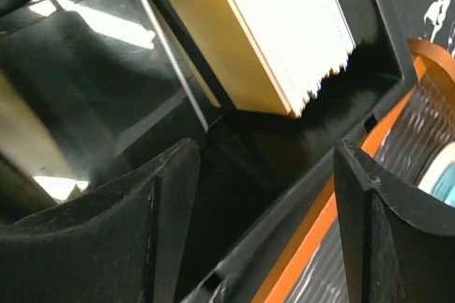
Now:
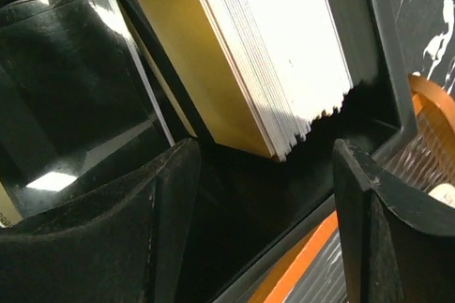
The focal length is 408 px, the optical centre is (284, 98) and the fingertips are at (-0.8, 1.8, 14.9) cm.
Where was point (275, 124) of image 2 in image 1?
[290, 85]
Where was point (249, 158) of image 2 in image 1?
[267, 117]
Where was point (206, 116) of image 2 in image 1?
[227, 87]
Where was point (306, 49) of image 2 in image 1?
[310, 15]
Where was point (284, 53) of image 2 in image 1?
[290, 19]
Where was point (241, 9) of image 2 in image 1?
out of view
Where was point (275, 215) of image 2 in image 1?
[292, 162]
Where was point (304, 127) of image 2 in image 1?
[315, 85]
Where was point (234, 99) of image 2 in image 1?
[251, 69]
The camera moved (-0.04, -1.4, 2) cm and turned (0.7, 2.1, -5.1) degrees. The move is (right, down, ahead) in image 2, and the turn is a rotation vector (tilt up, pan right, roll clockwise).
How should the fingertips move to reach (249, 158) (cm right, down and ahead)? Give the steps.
In image 1: (267, 117)
Lens distortion: small
Without the rotation = (267, 117) rotated by (-0.7, -2.1, 5.1) degrees = (250, 120)
Disparity in y = 120 - 158 = -38 px
Pixels from centre = 120 - 98 = 22 px
Depth = (focal length * move down - pixels from centre * move ahead) / disparity = (408 * (-1.4) - 22 * 2) / (-38) = (-571.2 - 44) / (-38) = -615.2 / (-38) = 16.2 cm
Right of the camera = (x - centre x) * depth / focal length = (249 - 284) * 16.2 / 408 = -1.4 cm
Down from the camera = (y - centre y) * depth / focal length = (158 - 98) * 16.2 / 408 = 2.4 cm
Offset = (right, down, depth) - fingertips = (-1.4, 2.4, 16.2) - (-0.8, 1.8, 14.9) = (-0.6, 0.6, 1.3) cm
Would closing now pinch that exact spot? maybe
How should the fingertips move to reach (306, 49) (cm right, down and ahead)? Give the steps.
In image 1: (310, 15)
Lens distortion: small
Without the rotation = (310, 15) rotated by (-0.7, -2.1, 5.1) degrees = (302, 22)
Disparity in y = 22 - 49 = -27 px
Pixels from centre = 22 - 98 = -76 px
Depth = (focal length * move down - pixels from centre * move ahead) / disparity = (408 * (-1.4) - (-76) * 2) / (-27) = (-571.2 - (-152)) / (-27) = -419.2 / (-27) = 15.5 cm
Right of the camera = (x - centre x) * depth / focal length = (306 - 284) * 15.5 / 408 = 0.8 cm
Down from the camera = (y - centre y) * depth / focal length = (49 - 98) * 15.5 / 408 = -1.9 cm
Offset = (right, down, depth) - fingertips = (0.8, -1.9, 15.5) - (-0.8, 1.8, 14.9) = (1.6, -3.7, 0.6) cm
Would closing now pinch that exact spot? no
